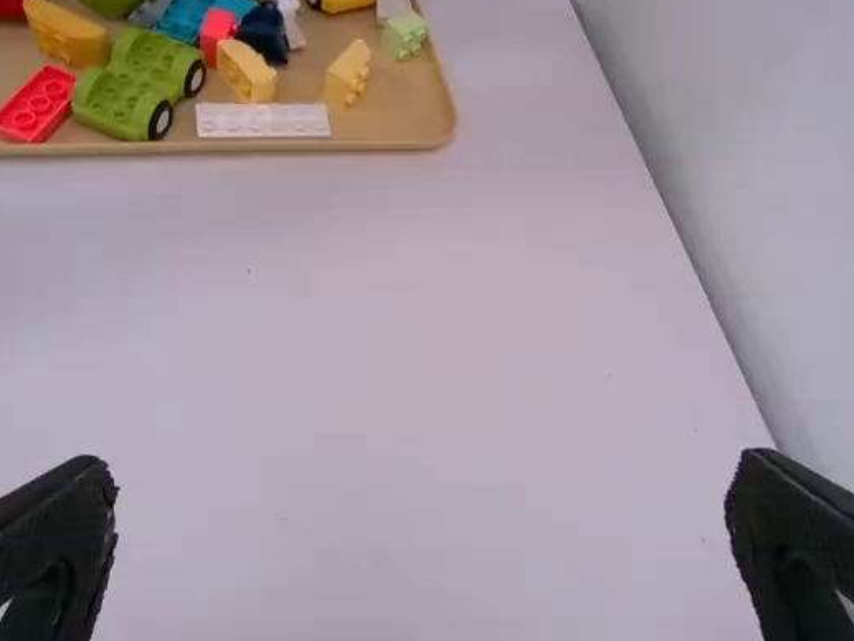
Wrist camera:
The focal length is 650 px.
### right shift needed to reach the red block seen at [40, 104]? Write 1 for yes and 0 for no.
0

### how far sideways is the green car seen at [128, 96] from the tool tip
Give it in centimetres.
left: 20.1 centimetres

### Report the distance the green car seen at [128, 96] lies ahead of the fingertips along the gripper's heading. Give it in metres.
about 0.368 metres

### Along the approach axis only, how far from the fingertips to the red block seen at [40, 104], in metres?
about 0.361 metres

